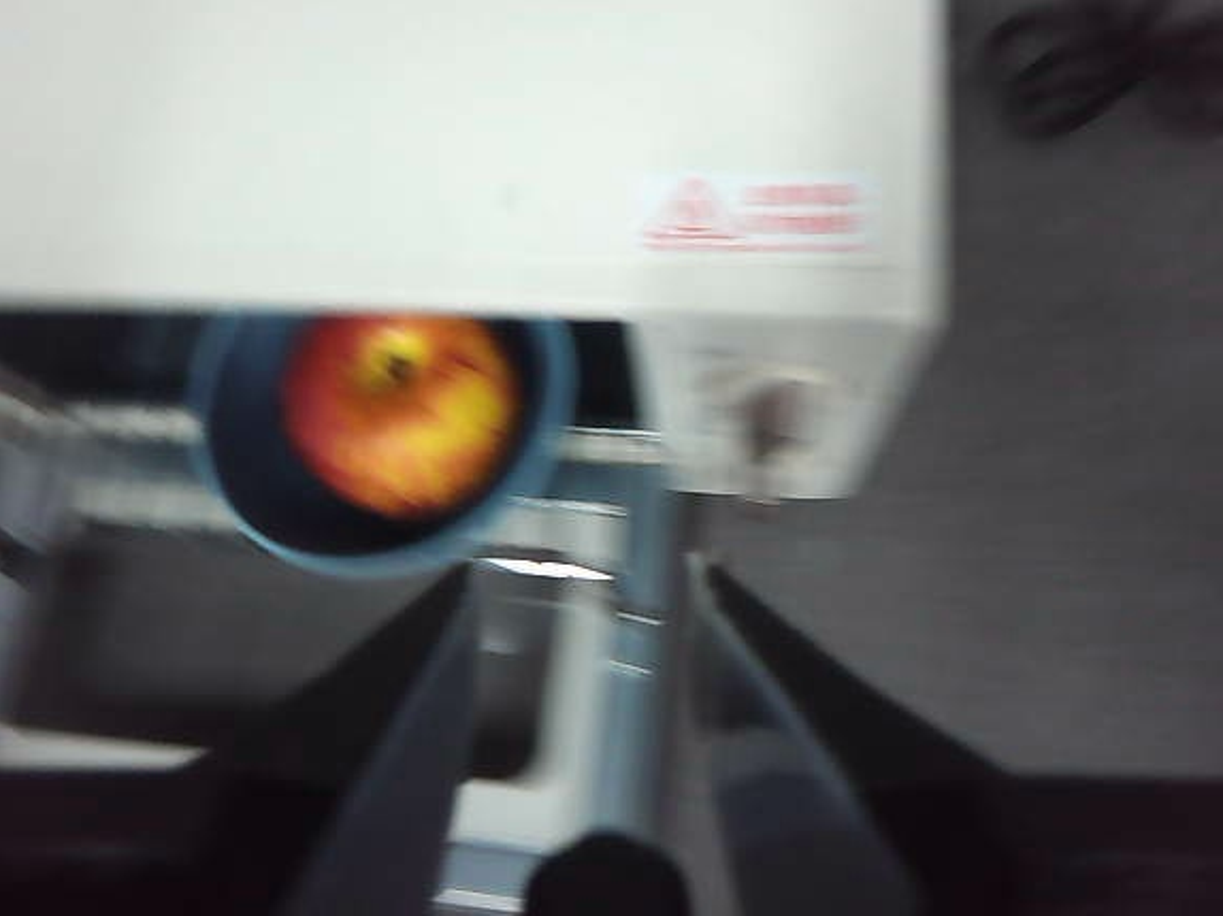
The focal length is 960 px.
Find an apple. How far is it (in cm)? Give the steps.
Position in the image: (401, 412)
Endpoints: (284, 417), (516, 417)
Span in the image = 516 − 284 = 232 px
Real span ≈ 7.2 cm
Distance = focal length × real span / span in the image = 960 × 7.2 / 232 = 29.8 cm
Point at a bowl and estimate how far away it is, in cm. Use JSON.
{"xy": [231, 452], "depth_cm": 30.3}
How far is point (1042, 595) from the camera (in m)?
0.388
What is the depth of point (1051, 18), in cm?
45.3
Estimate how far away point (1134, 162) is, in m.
0.446
